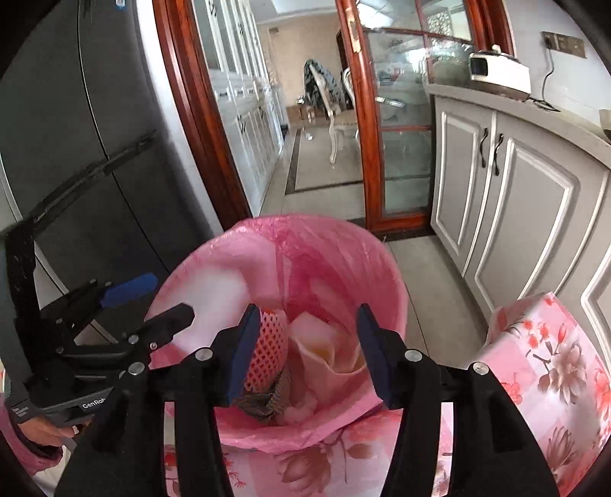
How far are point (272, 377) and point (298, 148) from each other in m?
3.19

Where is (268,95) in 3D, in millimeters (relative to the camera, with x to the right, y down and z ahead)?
(-482, -1929, 2410)

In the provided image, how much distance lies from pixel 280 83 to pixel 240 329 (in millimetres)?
5533

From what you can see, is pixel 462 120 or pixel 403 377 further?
pixel 462 120

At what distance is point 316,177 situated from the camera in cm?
207.5

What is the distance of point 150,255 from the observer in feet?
2.29

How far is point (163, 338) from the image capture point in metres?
0.12

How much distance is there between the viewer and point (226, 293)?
0.28 meters

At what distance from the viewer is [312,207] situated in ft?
5.49

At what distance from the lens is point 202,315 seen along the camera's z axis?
0.25m

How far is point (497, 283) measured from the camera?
0.57 m

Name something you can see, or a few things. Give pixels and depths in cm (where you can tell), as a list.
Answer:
- paper bag (328, 348): 29.9 cm
- red foam net (267, 348)

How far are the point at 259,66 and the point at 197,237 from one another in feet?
7.89

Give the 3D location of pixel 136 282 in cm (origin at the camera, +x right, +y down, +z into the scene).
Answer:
(-14.7, 2.6, 16.3)

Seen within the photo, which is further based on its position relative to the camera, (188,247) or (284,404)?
(188,247)

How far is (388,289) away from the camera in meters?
0.18

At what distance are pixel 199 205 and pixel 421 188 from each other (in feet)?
3.84

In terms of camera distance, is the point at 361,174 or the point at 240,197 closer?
the point at 240,197
